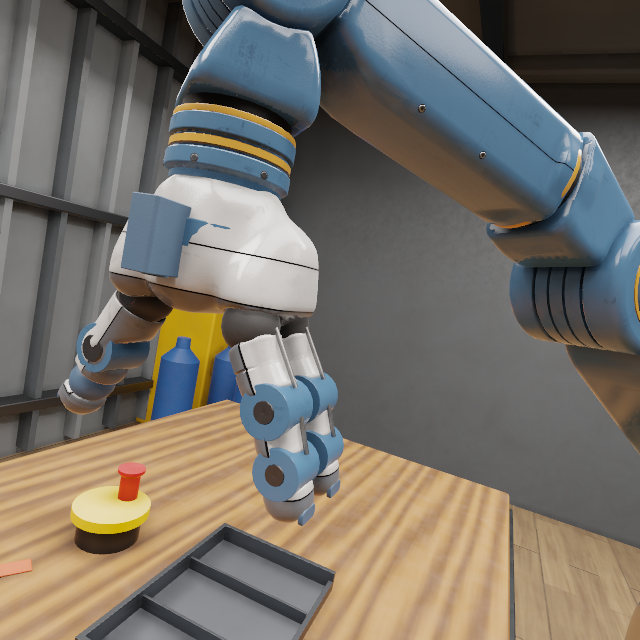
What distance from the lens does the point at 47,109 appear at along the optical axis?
249.3 centimetres

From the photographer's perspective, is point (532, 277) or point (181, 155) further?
point (532, 277)

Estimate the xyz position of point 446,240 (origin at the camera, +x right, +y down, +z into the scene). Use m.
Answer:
(1.036, -0.651, 3.623)

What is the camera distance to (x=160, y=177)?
3.33 metres

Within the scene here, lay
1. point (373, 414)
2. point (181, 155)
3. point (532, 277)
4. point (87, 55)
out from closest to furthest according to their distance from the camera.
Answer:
point (181, 155), point (532, 277), point (87, 55), point (373, 414)

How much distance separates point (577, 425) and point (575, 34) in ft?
8.57

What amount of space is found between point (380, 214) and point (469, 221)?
74.4 centimetres

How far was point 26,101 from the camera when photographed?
228.4 centimetres

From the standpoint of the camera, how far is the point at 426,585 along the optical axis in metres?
0.86

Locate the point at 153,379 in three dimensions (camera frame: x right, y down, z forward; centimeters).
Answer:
(-133.2, 47.6, 354.0)

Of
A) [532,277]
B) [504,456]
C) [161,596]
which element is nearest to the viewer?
[532,277]

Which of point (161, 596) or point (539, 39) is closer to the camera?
point (161, 596)

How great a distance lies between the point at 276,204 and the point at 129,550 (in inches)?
32.52

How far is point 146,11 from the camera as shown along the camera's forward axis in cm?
293.4

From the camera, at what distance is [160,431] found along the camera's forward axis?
1.36 meters

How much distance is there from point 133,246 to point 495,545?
1.17 m

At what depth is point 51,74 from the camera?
2473mm

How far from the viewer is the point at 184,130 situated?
0.633 feet

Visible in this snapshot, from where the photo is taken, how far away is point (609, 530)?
317.4 centimetres

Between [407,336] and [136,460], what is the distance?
287.9 centimetres

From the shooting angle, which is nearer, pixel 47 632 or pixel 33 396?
pixel 47 632

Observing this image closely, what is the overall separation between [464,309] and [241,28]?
359.2cm

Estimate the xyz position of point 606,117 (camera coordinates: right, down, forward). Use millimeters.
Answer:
(2064, -1459, 3187)
